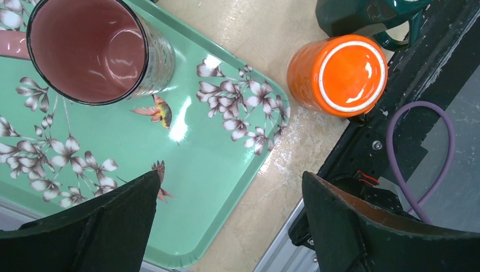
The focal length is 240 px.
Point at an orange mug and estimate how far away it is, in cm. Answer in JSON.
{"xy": [337, 73], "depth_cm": 24.1}
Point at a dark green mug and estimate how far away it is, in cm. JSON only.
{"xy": [362, 17], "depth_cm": 23.7}
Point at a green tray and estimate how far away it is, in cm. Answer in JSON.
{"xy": [75, 147], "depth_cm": 31.6}
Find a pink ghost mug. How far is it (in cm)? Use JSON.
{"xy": [99, 53], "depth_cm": 27.7}
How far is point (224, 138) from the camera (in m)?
0.333
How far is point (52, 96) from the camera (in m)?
0.298
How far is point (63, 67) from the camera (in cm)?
20.6
